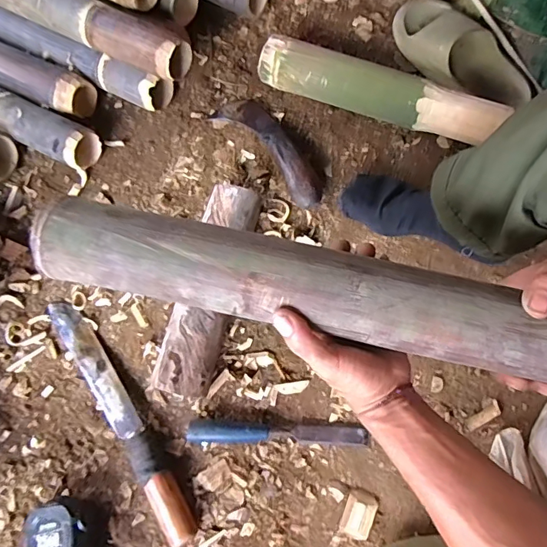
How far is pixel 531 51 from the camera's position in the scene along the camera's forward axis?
2.109 feet

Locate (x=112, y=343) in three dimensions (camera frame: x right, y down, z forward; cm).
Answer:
(-21.4, 9.1, 64.7)

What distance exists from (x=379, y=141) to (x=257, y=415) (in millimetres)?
420

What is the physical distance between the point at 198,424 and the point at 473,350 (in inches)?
14.69

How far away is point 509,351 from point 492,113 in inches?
14.66

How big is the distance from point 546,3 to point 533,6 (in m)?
0.023

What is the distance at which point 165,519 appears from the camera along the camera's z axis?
57.2 centimetres

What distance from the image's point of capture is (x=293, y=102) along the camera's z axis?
2.246 ft

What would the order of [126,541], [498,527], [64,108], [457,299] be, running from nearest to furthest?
[498,527] < [457,299] < [126,541] < [64,108]

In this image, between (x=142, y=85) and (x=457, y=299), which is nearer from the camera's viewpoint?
(x=457, y=299)

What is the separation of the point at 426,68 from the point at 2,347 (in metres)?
0.720

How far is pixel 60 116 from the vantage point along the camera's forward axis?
0.654 metres

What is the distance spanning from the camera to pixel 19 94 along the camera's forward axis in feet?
2.206

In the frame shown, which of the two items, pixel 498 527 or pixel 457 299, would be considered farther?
pixel 457 299

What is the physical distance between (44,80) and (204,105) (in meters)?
0.224

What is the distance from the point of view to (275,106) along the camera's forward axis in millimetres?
686

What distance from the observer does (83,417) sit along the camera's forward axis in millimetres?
642

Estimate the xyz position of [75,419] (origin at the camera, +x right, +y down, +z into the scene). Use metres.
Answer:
(-0.258, 0.188, 0.642)

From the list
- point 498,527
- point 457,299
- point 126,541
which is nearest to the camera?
point 498,527

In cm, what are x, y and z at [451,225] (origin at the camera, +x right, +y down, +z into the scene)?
(20.3, -5.6, 50.6)

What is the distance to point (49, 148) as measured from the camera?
2.130ft

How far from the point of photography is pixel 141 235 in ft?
1.193
